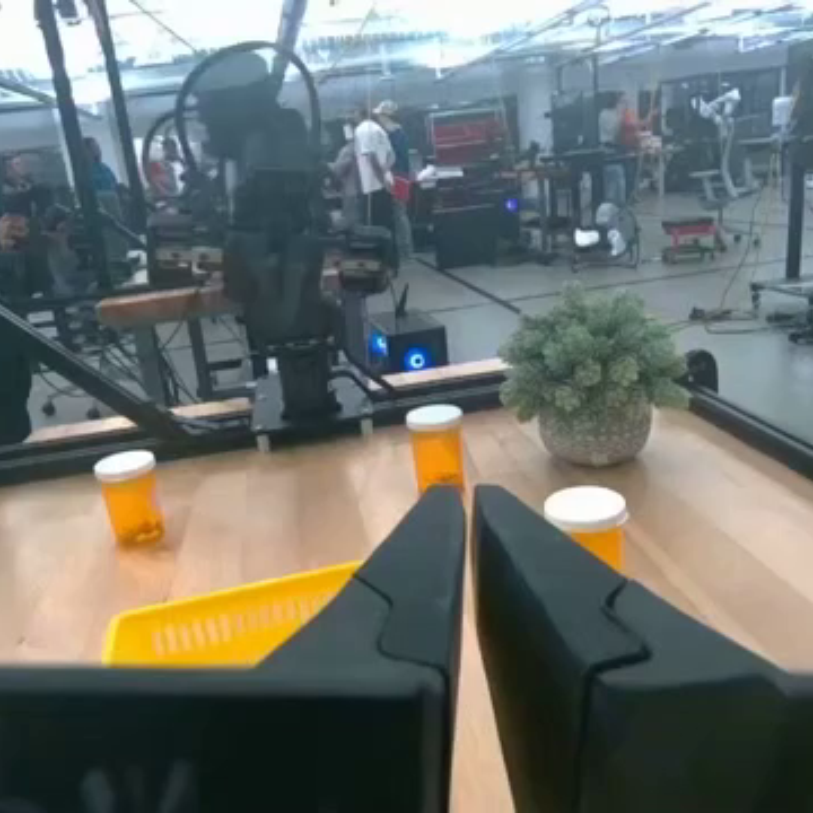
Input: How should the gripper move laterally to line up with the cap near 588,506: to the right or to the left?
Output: right
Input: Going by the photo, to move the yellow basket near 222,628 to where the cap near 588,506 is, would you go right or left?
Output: right
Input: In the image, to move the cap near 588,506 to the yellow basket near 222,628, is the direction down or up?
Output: down
